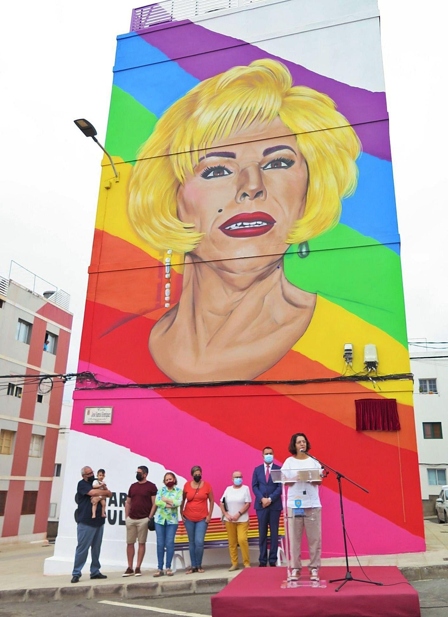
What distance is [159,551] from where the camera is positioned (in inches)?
339

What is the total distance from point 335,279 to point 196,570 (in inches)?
213

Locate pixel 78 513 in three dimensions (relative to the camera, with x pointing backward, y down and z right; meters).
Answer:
(-8.80, 3.16, -2.25)

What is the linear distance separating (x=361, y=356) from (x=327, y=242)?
230 centimetres

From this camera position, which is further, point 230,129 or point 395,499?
point 230,129

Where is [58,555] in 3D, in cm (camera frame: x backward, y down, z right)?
(-991, 429, -288)

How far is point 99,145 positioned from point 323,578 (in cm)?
960

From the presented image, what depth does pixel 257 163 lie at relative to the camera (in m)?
11.6

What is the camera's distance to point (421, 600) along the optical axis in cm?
586

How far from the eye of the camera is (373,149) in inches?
429

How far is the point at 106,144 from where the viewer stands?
12.8 meters

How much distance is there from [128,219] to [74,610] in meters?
7.66

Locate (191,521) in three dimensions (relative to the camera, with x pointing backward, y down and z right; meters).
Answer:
(-8.69, 3.25, -0.50)

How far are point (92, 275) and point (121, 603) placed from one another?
674cm

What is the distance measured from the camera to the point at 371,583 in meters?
5.51

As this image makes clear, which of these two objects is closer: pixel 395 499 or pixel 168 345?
pixel 395 499

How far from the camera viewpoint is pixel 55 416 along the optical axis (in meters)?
30.7

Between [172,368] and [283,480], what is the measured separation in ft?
16.3

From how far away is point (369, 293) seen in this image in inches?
398

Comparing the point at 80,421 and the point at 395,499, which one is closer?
the point at 395,499

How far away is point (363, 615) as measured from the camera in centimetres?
490
